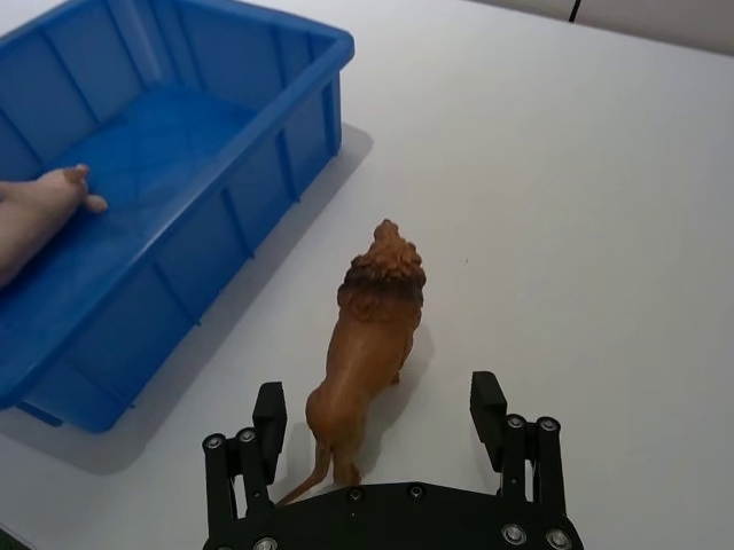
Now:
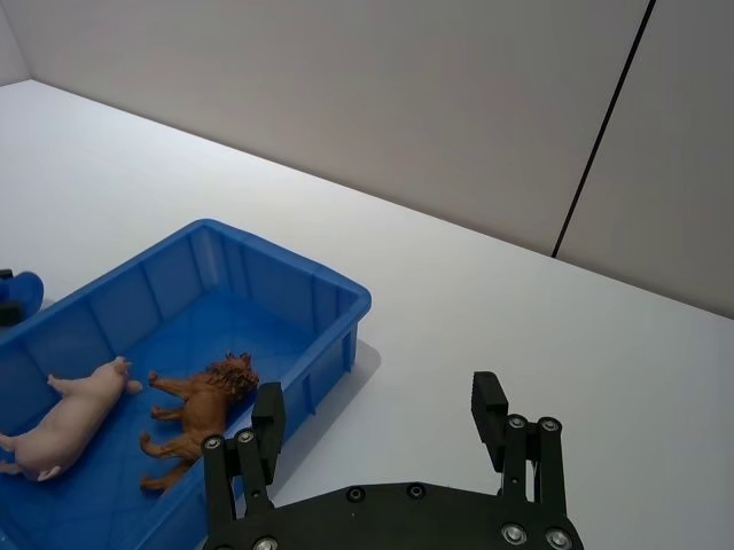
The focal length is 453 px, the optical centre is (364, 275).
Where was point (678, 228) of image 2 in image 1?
out of view
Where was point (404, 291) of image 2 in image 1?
[393, 71]
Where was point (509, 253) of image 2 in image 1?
[518, 22]
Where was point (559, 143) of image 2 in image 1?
out of view
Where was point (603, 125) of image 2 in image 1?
out of view
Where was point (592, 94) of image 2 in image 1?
out of view
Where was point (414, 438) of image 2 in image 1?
[420, 217]
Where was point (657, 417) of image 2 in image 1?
[705, 174]
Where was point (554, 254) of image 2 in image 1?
[572, 18]
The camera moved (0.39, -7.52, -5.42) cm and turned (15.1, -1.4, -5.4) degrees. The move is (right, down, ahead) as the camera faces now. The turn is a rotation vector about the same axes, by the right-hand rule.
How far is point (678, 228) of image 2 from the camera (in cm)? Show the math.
Same point in image 1: out of view, so can't triangulate
Depth: about 40.6 cm
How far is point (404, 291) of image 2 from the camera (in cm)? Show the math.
Same point in image 1: (393, 71)
Lens distortion: small
Without the rotation = (393, 71) rotated by (-15.1, 1.4, 5.4) degrees = (414, 205)
Disparity in y = 205 - 291 = -86 px
Pixels from centre = 205 - 275 = -70 px
Depth = (focal length * move down - pixels from centre * move ahead) / disparity = (453 * (-7.52) - (-70) * (-5.42)) / (-86) = (-3406.56 - 379.4) / (-86) = -3785.96 / (-86) = 44.0 cm
